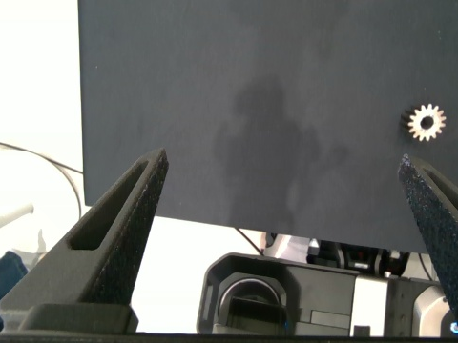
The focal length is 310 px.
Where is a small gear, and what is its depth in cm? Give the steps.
Pixel: (424, 119)
Opposite edges: (408, 129), (443, 116)
Size in the image = sqrt((443 - 408)**2 + (129 - 116)**2) = 37 px
Real size ~ 4.0 cm
Depth = focal length * real size / size in the image = 310 * 4.0 / 37 = 33.5 cm
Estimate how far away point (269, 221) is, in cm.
41.9
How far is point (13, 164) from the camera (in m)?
1.20
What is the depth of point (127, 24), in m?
0.36
